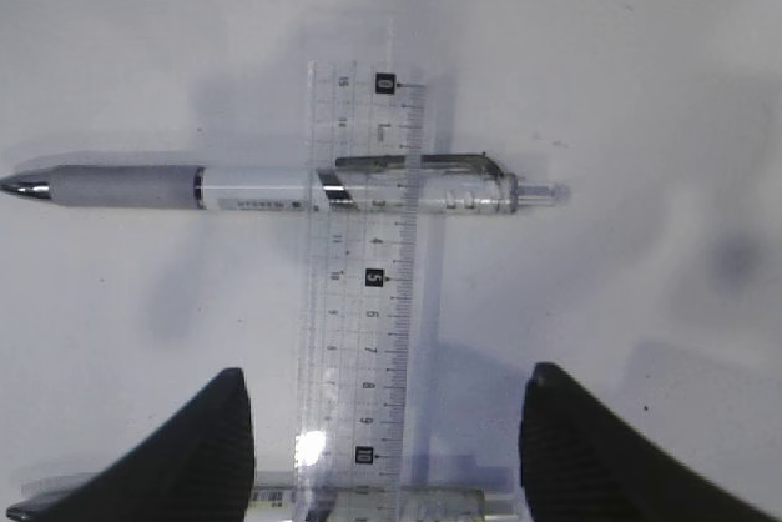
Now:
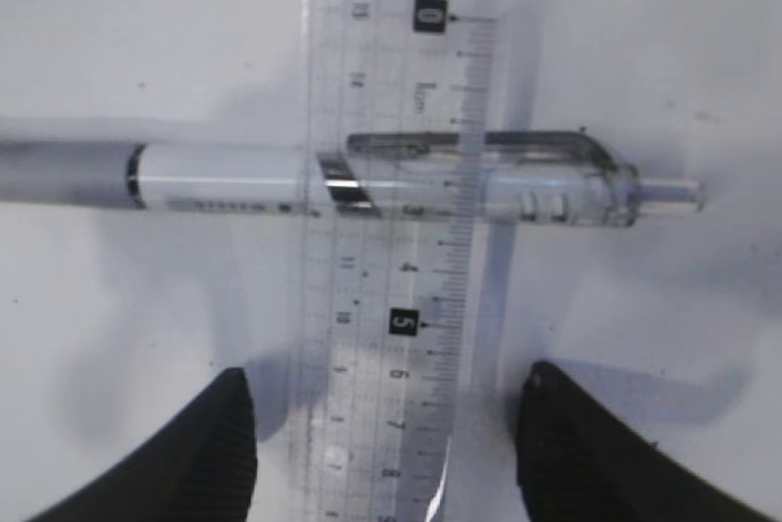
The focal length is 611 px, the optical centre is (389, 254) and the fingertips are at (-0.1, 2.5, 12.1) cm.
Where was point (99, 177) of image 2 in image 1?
[175, 187]
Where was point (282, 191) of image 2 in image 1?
[295, 193]
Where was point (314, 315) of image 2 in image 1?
[315, 275]
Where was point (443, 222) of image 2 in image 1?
[398, 211]
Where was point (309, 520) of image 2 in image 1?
[312, 423]
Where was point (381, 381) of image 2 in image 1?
[360, 319]
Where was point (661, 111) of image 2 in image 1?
[531, 140]
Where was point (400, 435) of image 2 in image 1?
[374, 357]
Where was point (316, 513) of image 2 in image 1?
[317, 419]
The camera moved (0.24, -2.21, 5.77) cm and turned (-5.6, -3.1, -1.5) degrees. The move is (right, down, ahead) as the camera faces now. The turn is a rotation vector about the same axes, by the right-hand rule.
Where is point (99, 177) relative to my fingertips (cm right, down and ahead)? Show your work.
In image 1: (175, 187)
Lens distortion: small
Corrected for the turn = (175, 187) rotated by (5.6, 3.1, 1.5) degrees = (211, 122)
Disparity in x = 211 - 99 = 112 px
Pixels from centre = 211 - 389 = -178 px
Depth = (focal length · move right - pixels from centre · move ahead) / disparity = (611 · 0.24 - (-178) · 5.77) / 112 = (146.64 - (-1027.06)) / 112 = 1173.7 / 112 = 10.5 cm
Right of the camera = (x - centre x) · depth / focal length = (99 - 389) · 10.5 / 611 = -5.0 cm
Down from the camera = (y - centre y) · depth / focal length = (177 - 254) · 10.5 / 611 = -1.3 cm
Offset = (right, down, depth) - fingertips = (-5.0, -1.3, 10.5) - (-0.1, 2.5, 12.1) = (-4.9, -3.8, -1.6) cm
Between the fingers? no
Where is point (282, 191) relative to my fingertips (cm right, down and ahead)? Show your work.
In image 1: (295, 193)
Lens distortion: small
Corrected for the turn = (295, 193) rotated by (5.6, 3.1, 1.5) degrees = (330, 130)
Disparity in y = 130 - 191 = -61 px
Pixels from centre = 130 - 254 = -124 px
Depth = (focal length · move down - pixels from centre · move ahead) / disparity = (611 · (-2.21) - (-124) · 5.77) / (-61) = (-1350.31 - (-715.48)) / (-61) = -634.83 / (-61) = 10.4 cm
Right of the camera = (x - centre x) · depth / focal length = (282 - 389) · 10.4 / 611 = -1.8 cm
Down from the camera = (y - centre y) · depth / focal length = (191 - 254) · 10.4 / 611 = -1.1 cm
Offset = (right, down, depth) - fingertips = (-1.8, -1.1, 10.4) - (-0.1, 2.5, 12.1) = (-1.7, -3.6, -1.7) cm
Between the fingers? no
